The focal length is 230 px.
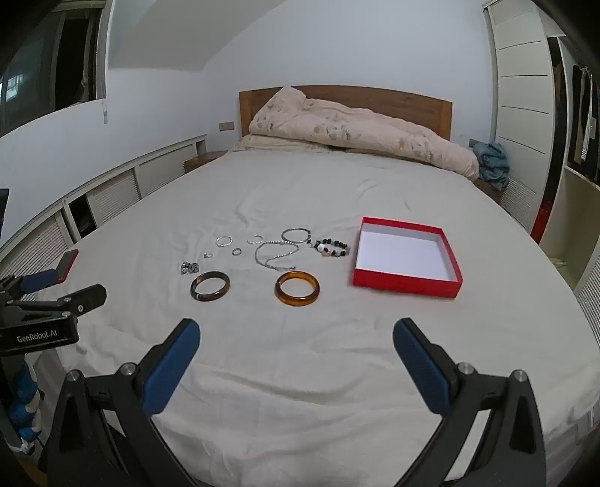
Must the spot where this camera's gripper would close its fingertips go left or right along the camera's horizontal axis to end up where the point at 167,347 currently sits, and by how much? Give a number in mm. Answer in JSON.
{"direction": "left", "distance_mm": 53}

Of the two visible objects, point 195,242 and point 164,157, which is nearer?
point 195,242

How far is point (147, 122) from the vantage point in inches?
47.78

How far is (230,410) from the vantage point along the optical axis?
209 millimetres

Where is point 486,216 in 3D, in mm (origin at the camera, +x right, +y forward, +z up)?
(690, 628, 133)

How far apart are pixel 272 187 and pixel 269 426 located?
0.76 m

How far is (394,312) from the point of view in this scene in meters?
0.33

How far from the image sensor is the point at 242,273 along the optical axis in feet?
1.36

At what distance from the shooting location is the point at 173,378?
0.07 m

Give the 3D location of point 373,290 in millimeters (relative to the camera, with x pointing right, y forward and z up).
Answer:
(127, 369, -63)

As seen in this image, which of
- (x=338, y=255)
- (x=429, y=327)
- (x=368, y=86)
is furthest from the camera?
(x=368, y=86)

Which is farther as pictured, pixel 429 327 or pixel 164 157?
pixel 164 157

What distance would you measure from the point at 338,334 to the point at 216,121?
7.318ft

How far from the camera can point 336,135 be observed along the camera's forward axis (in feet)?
4.26

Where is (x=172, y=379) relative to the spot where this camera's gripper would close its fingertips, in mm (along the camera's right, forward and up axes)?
(-52, -57, -15)

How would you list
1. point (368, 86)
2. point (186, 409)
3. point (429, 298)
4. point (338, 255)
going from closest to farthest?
point (186, 409) → point (429, 298) → point (338, 255) → point (368, 86)

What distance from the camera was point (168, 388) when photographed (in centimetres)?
6.8

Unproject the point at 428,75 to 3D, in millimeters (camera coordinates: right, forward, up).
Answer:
(1014, 1166, 1379)

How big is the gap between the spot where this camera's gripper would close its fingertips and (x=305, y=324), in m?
0.20

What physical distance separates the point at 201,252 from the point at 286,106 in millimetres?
1470

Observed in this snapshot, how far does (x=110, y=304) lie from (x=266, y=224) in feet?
1.35

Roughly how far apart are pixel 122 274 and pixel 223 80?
2.01 metres

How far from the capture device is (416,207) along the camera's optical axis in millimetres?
660

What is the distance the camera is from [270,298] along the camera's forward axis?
36.2 cm

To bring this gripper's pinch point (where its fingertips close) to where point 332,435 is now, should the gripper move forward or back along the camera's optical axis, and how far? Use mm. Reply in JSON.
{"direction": "forward", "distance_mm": 56}

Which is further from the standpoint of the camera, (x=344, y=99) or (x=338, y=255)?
(x=344, y=99)

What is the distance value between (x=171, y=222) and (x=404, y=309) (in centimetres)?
64.6
